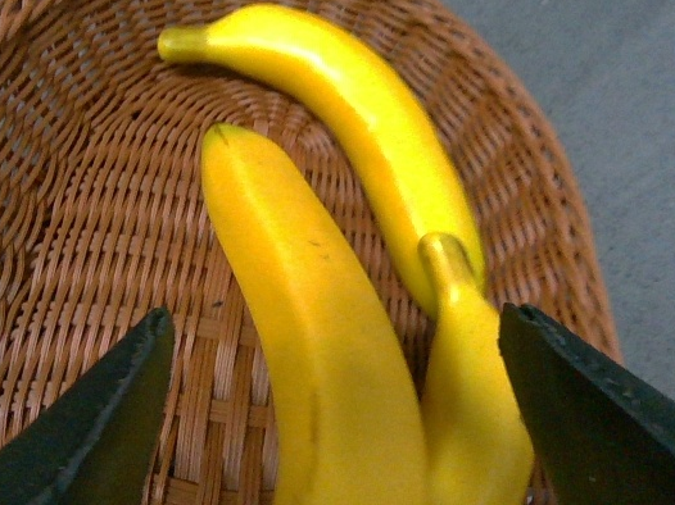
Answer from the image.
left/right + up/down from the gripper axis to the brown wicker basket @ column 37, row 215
10.7 cm to the left, then 3.8 cm down
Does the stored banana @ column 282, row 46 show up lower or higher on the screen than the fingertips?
higher
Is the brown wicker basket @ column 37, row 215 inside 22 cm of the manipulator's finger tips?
yes
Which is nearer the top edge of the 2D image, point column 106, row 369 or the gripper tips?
the gripper tips
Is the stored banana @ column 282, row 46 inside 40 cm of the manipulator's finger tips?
yes
